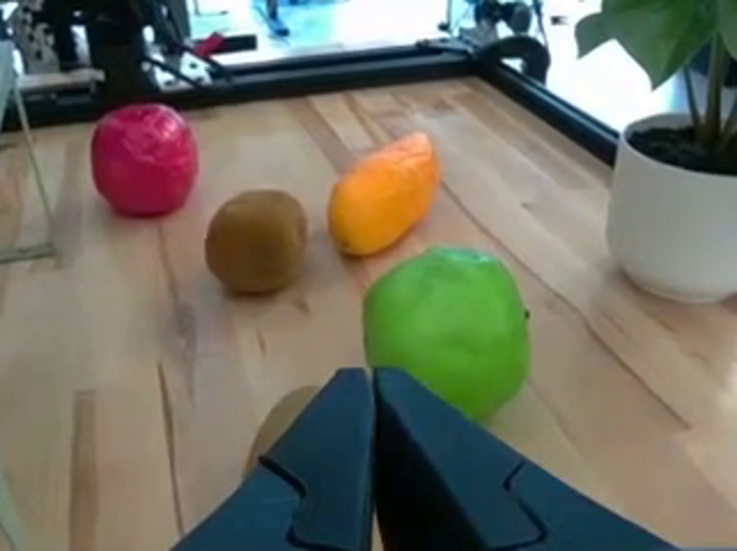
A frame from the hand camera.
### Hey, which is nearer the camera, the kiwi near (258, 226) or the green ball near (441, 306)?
The green ball

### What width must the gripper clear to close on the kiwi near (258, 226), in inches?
About 2.3 in

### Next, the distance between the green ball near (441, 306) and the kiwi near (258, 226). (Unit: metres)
About 0.144 m

